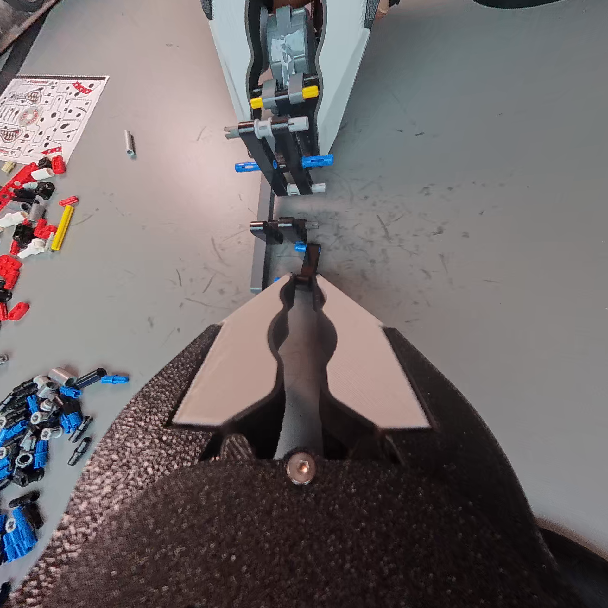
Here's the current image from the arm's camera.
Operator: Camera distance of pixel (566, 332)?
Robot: 0.13 m
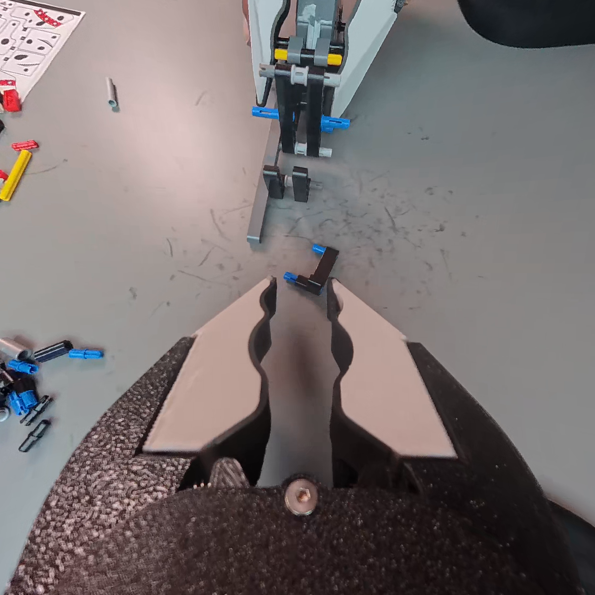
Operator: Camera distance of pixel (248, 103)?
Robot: 0.22 m
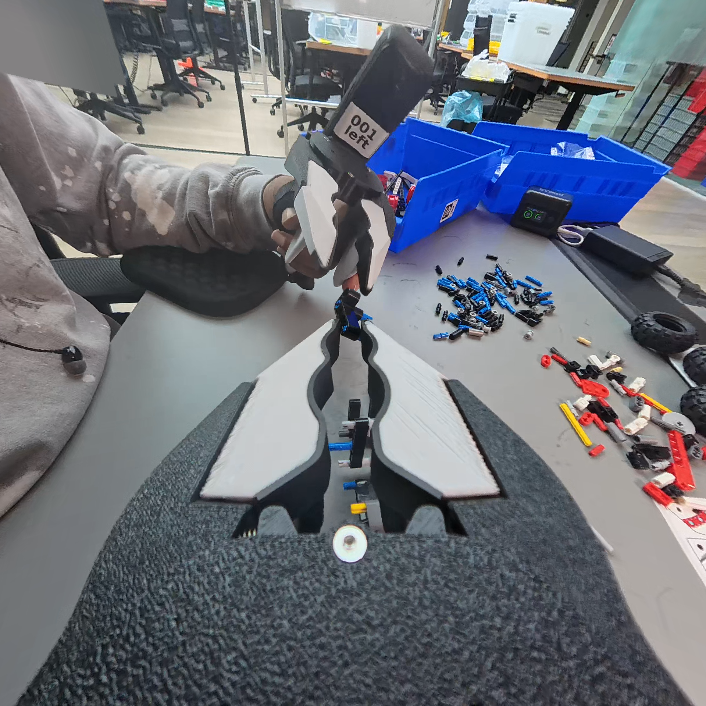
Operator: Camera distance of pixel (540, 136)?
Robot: 0.63 m
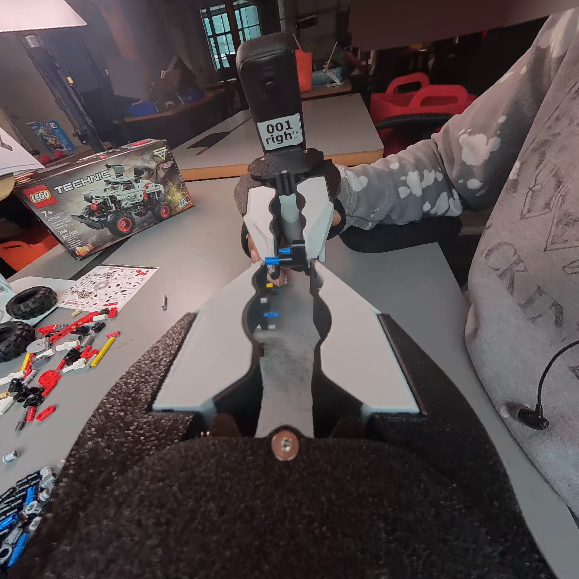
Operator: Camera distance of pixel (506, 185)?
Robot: 0.25 m
